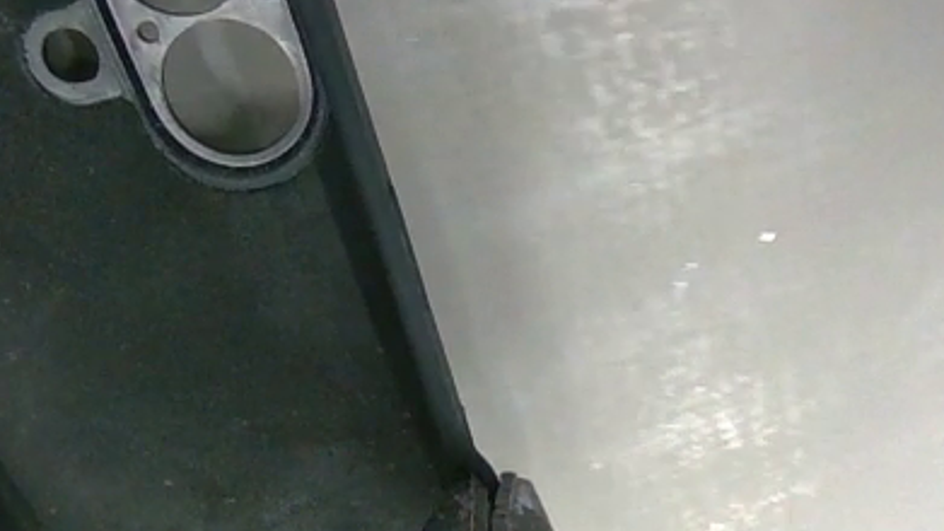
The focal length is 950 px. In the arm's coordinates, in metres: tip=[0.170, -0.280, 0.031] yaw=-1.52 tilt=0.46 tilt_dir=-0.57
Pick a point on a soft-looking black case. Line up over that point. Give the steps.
Soft-looking black case: at (170, 380)
Going straight down, the gripper lands at: (468, 453)
Gap right in the picture ~ -0.046 m
Gap up in the picture ~ 0.022 m
Picture right, in the arm's axes = (cos(yaw), sin(yaw)) = (cos(-1.52), sin(-1.52)) = (0.051, -0.999)
Picture up, in the arm's axes = (-sin(yaw), cos(yaw)) = (0.999, 0.051)
Move = gap right * picture right + gap up * picture up = -0.046 * (0.051, -0.999) + 0.022 * (0.999, 0.051) = (0.020, 0.047) m
New position = tip + move = (0.170, -0.280) + (0.020, 0.047) = (0.190, -0.233) m
Length of the move = sqrt(0.020**2 + 0.047**2) = 0.051 m
Lined up already (within 0.02 m)? 0.051 >= 0.02, so no
